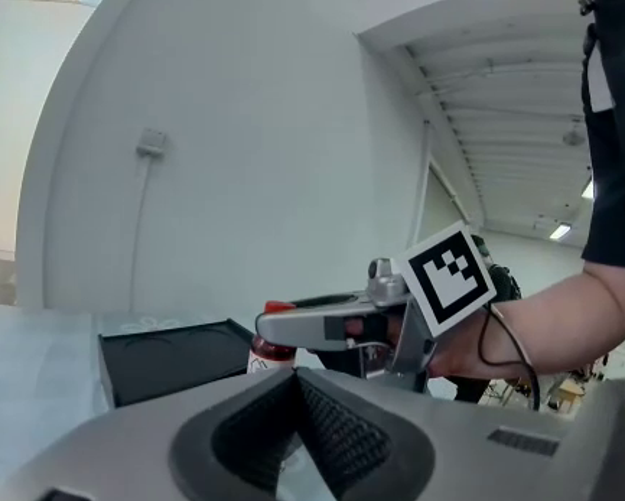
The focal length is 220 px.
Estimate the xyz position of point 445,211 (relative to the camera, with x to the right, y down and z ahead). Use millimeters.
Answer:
(1959, -585, 2998)

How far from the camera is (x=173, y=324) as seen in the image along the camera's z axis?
1.503 ft

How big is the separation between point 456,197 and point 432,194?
3.738 feet

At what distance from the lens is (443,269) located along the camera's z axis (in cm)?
14.9

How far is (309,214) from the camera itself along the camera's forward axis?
3.439 ft

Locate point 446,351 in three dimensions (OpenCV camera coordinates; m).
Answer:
(0.125, 0.090, 0.174)

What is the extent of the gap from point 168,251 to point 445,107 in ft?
8.84

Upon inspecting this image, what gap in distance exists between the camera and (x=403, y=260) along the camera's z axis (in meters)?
0.15

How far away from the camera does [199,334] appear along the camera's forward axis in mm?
336

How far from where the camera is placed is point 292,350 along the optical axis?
19.5 cm

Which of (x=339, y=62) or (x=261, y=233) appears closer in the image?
(x=261, y=233)

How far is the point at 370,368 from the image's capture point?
0.21 m

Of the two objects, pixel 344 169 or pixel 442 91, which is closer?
pixel 344 169

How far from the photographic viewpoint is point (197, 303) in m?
0.72

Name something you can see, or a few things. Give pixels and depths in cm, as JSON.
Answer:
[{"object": "box", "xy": [179, 354], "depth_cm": 26.3}, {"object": "bottle", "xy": [269, 357], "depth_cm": 18.5}]

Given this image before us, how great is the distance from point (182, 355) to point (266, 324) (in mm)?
189

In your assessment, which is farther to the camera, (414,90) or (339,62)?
(414,90)

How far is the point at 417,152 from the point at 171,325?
2222 mm
